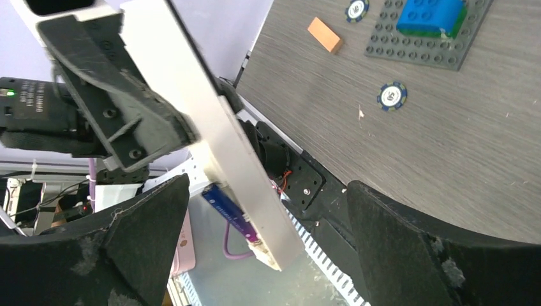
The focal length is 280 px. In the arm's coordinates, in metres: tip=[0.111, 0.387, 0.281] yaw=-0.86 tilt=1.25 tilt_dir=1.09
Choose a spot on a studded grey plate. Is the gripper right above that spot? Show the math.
Studded grey plate: pixel (434, 52)
Where the gripper would land: (266, 184)
Gap right in the picture ≈ 0.022 m
Gap up in the picture ≈ 0.174 m
Picture right, in the arm's axes = (cos(yaw), sin(yaw)) = (cos(-0.86), sin(-0.86)) = (0.652, -0.758)
Picture up, in the arm's axes = (-sin(yaw), cos(yaw)) = (0.758, 0.652)
Move = gap right × picture right + gap up × picture up = 0.022 × (0.652, -0.758) + 0.174 × (0.758, 0.652) = (0.146, 0.097) m
New position = tip + move = (0.111, 0.387) + (0.146, 0.097) = (0.257, 0.484) m
Length of the move = √(0.146² + 0.097²) = 0.175 m
Lined up (within 0.02 m)? 0.175 ≥ 0.02, so no
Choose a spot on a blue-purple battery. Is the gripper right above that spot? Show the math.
Blue-purple battery: pixel (215, 196)
Where the gripper would land: (266, 184)
Gap right in the picture ≈ -0.020 m
Gap up in the picture ≈ -0.006 m
Picture right, in the arm's axes = (cos(yaw), sin(yaw)) = (cos(-0.86), sin(-0.86)) = (0.652, -0.758)
Picture up, in the arm's axes = (-sin(yaw), cos(yaw)) = (0.758, 0.652)
Move = gap right × picture right + gap up × picture up = -0.020 × (0.652, -0.758) + (-0.006) × (0.758, 0.652) = (-0.018, 0.011) m
New position = tip + move = (0.111, 0.387) + (-0.018, 0.011) = (0.093, 0.398) m
Length of the move = √((-0.018)² + 0.011²) = 0.021 m
Lined up (within 0.02 m)? 0.021 ≥ 0.02, so no
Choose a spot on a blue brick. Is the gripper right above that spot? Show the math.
Blue brick: pixel (429, 15)
Where the gripper would land: (266, 184)
Gap right in the picture ≈ 0.032 m
Gap up in the picture ≈ 0.198 m
Picture right, in the arm's axes = (cos(yaw), sin(yaw)) = (cos(-0.86), sin(-0.86)) = (0.652, -0.758)
Picture up, in the arm's axes = (-sin(yaw), cos(yaw)) = (0.758, 0.652)
Move = gap right × picture right + gap up × picture up = 0.032 × (0.652, -0.758) + 0.198 × (0.758, 0.652) = (0.171, 0.105) m
New position = tip + move = (0.111, 0.387) + (0.171, 0.105) = (0.282, 0.492) m
Length of the move = √(0.171² + 0.105²) = 0.201 m
Lined up (within 0.02 m)? 0.201 ≥ 0.02, so no
